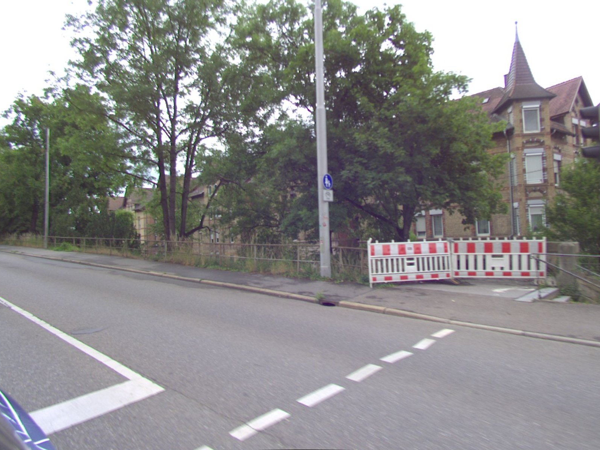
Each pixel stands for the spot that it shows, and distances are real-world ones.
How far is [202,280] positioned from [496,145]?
1055cm

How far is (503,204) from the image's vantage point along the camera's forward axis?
43.6ft

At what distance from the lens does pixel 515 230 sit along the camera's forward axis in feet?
79.7

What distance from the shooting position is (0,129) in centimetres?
3548

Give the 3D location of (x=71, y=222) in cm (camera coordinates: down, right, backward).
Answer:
(-16, -1701, -2822)

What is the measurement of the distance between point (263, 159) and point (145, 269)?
240 inches

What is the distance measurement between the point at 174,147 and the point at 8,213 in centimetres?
2737

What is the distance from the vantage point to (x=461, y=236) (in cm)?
2680

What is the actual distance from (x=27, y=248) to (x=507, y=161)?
1285 inches

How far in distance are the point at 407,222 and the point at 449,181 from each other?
6.04 feet

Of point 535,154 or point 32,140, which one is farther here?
point 32,140

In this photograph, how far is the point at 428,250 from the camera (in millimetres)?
9105

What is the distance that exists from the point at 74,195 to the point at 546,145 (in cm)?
3434

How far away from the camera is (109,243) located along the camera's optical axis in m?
24.6

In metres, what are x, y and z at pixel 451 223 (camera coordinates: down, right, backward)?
(-0.10, 11.20, -27.36)

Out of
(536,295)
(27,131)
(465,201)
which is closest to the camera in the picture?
(536,295)

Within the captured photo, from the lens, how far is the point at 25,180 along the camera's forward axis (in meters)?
35.5

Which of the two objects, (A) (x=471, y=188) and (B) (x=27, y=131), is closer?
(A) (x=471, y=188)

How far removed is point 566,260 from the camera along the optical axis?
8214 mm

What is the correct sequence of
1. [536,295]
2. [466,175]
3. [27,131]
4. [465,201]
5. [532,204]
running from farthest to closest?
[27,131]
[532,204]
[466,175]
[465,201]
[536,295]

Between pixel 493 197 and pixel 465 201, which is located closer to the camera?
pixel 465 201

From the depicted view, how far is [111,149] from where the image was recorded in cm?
1784

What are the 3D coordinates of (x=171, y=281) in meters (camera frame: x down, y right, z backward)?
(1.58, -3.70, -10.88)
